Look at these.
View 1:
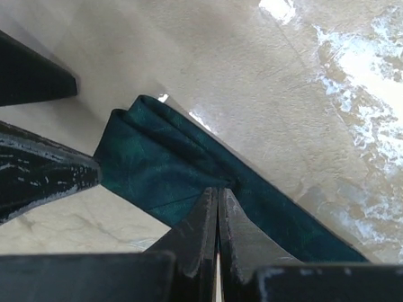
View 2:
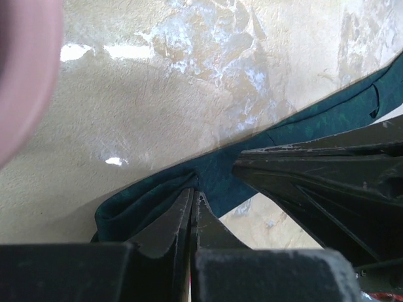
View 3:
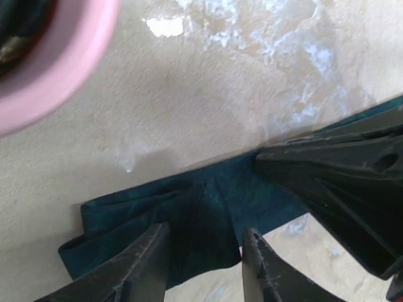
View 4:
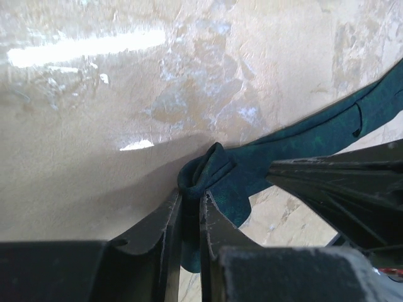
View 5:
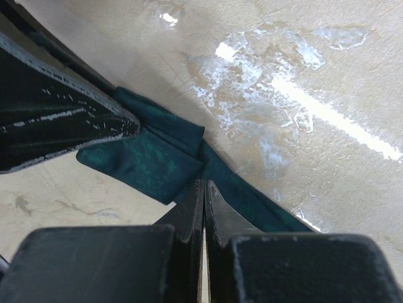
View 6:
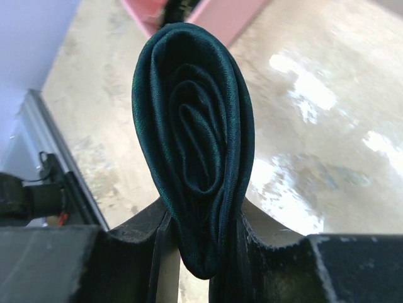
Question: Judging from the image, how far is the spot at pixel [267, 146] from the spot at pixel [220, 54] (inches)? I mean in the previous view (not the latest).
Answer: roughly 2.8 inches

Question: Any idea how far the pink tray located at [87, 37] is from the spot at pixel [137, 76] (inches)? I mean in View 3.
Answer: My estimate is 3.7 inches.

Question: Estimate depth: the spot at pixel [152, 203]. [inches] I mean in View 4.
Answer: Somewhere near 6.8 inches.

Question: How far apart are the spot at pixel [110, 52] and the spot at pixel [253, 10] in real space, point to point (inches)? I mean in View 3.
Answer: Close to 3.0 inches.

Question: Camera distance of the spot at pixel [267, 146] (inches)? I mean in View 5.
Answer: It's roughly 6.9 inches from the lens.

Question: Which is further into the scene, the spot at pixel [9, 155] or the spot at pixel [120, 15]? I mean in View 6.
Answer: the spot at pixel [9, 155]

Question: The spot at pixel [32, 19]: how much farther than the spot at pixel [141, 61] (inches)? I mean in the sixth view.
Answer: Something like 15.4 inches.

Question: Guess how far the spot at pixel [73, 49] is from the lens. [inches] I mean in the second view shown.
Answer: It's about 4.4 inches away.

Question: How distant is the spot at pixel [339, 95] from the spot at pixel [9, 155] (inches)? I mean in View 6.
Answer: ~30.7 inches

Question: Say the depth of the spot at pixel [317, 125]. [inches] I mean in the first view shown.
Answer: Approximately 6.7 inches.

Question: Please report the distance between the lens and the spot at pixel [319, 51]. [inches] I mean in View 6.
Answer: Somewhere near 9.8 inches.

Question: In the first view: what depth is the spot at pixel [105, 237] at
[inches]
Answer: Roughly 8.7 inches.

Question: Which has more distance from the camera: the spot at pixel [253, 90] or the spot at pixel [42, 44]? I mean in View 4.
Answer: It would be the spot at pixel [253, 90].

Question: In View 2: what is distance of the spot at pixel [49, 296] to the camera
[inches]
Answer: It's roughly 1.2 inches from the lens.

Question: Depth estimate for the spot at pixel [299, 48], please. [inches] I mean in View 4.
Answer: It's 9.2 inches away.

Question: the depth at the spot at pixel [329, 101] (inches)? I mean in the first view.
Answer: The spot at pixel [329, 101] sits about 6.6 inches away.

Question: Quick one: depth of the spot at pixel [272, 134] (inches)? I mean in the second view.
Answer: Roughly 7.8 inches from the viewpoint.

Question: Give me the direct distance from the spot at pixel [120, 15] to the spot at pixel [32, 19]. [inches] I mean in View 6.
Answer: Straight line: 8.2 inches.

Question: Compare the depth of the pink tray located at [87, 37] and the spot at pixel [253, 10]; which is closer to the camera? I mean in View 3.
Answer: That's the pink tray located at [87, 37].

